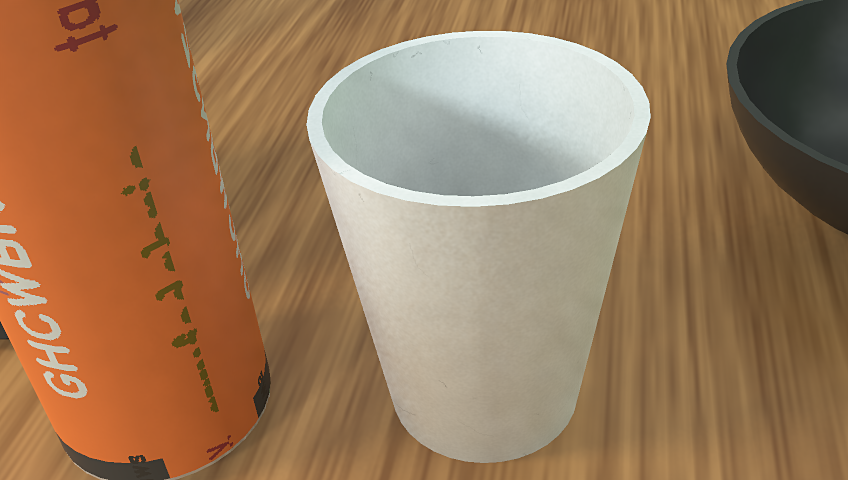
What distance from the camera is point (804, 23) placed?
0.299 metres

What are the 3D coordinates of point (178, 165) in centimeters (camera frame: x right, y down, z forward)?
(-4.7, -1.4, 16.8)

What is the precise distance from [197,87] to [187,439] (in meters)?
0.080

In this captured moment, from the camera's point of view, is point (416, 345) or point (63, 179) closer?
point (63, 179)

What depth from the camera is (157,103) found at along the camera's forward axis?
15.8 centimetres

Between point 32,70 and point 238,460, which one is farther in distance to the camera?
point 238,460

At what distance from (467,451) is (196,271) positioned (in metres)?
0.075

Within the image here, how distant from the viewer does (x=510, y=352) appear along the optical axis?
0.179m

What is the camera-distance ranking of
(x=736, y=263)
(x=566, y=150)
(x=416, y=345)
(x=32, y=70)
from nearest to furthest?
(x=32, y=70) < (x=416, y=345) < (x=566, y=150) < (x=736, y=263)

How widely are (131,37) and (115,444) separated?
94mm

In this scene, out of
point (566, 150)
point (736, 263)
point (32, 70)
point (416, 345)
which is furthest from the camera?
point (736, 263)

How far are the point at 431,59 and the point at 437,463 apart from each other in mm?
94

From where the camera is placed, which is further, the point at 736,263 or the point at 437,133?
the point at 736,263

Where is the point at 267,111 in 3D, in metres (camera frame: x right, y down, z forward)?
(-0.061, -0.050, 0.346)

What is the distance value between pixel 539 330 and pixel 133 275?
0.262 feet

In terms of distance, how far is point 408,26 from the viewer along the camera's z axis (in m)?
0.398

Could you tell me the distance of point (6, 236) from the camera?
0.524 ft

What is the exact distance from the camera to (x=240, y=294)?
20.0 centimetres

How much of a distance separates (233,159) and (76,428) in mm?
144

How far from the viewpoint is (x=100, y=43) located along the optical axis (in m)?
0.145

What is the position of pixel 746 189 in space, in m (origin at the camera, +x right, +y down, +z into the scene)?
(0.105, -0.016, 0.286)

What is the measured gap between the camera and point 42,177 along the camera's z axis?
152 millimetres

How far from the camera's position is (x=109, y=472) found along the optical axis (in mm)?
203
